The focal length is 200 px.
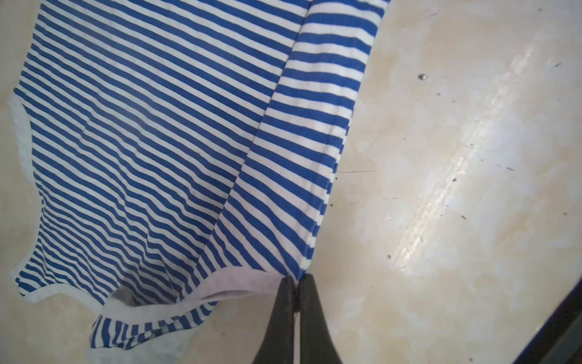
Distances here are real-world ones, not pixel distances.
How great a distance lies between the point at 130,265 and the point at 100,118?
0.133 metres

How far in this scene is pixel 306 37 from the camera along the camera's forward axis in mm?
131

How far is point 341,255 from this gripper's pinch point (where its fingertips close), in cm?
5.8

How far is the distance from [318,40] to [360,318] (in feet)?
0.573

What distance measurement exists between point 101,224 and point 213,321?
5.69 inches

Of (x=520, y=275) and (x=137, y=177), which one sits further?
(x=137, y=177)

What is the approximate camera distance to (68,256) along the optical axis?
0.720 feet

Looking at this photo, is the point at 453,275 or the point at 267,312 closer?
the point at 453,275

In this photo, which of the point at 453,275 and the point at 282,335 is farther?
the point at 453,275

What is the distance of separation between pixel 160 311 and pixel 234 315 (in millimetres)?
55

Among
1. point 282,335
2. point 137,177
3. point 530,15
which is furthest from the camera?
point 137,177

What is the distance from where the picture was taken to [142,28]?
172 mm

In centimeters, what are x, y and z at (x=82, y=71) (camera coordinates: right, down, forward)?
(-20.2, -9.1, 19.4)

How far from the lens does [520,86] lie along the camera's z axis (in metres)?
0.109

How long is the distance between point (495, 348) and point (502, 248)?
0.186ft

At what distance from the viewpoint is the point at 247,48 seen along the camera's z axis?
14.7cm

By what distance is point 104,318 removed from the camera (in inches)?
6.01

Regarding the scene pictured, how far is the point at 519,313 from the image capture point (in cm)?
11.6

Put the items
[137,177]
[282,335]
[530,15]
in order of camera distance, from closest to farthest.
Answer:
1. [282,335]
2. [530,15]
3. [137,177]

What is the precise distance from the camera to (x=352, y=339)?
0.143 m

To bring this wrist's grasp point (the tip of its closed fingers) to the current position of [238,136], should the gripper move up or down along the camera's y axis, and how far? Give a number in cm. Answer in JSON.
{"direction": "up", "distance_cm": 7.8}

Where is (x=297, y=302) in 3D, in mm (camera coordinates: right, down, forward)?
(1, 48, 82)

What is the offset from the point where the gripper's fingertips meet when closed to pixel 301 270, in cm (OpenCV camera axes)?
(0.5, -0.3, 1.5)

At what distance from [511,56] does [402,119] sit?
0.060 meters

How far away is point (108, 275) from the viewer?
0.204m

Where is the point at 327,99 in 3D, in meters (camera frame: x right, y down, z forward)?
(0.020, -0.043, 0.124)

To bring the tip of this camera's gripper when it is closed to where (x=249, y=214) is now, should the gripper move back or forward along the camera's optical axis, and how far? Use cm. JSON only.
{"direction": "forward", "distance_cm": 4.5}
